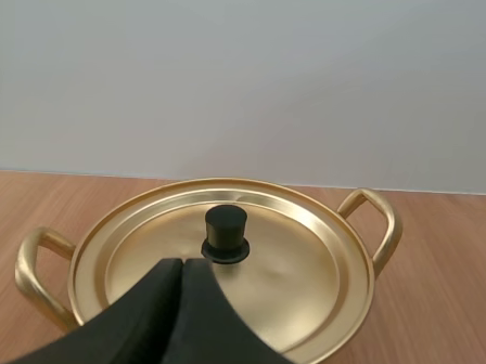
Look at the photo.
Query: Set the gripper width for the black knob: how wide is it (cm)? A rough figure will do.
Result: Best guess: 2 centimeters.
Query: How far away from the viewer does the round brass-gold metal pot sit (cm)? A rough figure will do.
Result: Its depth is about 24 centimeters.
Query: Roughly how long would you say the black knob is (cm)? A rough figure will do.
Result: I make the black knob about 3 centimeters.
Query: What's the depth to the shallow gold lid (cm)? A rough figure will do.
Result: About 23 centimeters from the camera.
